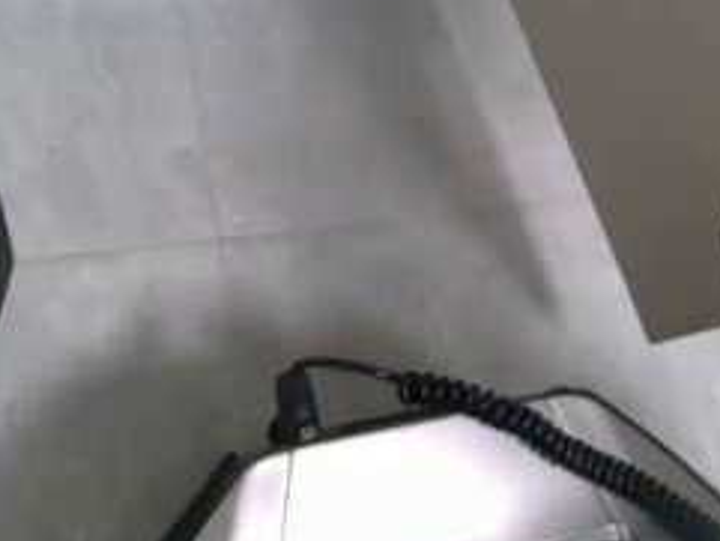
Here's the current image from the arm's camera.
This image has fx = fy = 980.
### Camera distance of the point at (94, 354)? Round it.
76 centimetres

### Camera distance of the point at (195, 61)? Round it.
85 centimetres

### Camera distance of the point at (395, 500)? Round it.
57 centimetres

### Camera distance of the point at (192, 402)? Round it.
78 centimetres

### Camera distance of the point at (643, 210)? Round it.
72 centimetres

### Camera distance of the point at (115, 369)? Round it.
77 centimetres

